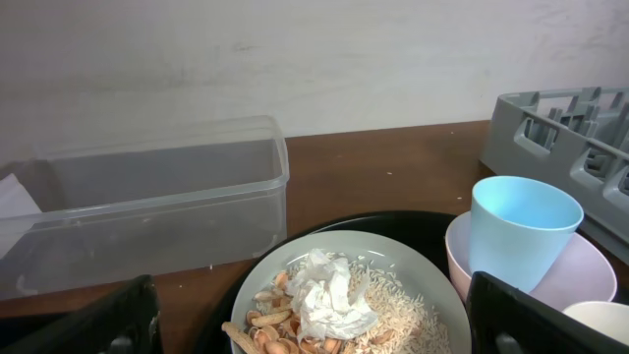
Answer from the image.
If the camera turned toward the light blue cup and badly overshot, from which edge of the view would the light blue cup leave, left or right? left
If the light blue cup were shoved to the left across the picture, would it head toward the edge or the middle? the middle
